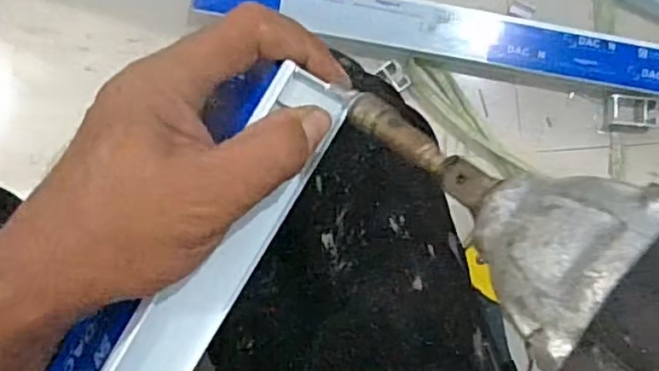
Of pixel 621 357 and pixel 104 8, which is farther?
pixel 104 8

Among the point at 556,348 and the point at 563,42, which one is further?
the point at 563,42

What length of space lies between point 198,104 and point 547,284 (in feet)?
0.51

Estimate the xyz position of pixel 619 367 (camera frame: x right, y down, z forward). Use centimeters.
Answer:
(6.9, 4.3, 14.8)

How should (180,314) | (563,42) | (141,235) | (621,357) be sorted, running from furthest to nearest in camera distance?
(563,42)
(180,314)
(141,235)
(621,357)

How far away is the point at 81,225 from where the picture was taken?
0.794ft

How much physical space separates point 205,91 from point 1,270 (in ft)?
0.31

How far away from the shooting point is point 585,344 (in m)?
0.15

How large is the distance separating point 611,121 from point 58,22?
0.65 metres

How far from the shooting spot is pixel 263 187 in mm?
246

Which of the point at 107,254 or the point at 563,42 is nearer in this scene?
the point at 107,254

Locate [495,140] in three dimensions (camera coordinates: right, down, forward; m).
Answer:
(0.201, -0.054, 0.760)

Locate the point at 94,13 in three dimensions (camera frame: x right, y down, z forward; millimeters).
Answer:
(-261, -194, 756)

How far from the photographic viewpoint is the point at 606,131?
75.8 cm

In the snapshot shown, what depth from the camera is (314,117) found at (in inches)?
10.54

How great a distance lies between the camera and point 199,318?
11.58 inches

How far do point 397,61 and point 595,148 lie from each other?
0.871 feet

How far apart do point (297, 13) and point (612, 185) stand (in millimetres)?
604

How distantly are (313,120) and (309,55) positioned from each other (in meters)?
0.03

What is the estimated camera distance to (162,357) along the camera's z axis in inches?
11.57

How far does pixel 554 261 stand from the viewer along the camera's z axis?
162mm

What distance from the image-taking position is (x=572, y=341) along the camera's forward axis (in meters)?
0.15

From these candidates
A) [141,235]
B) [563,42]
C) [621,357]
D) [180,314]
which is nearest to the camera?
[621,357]
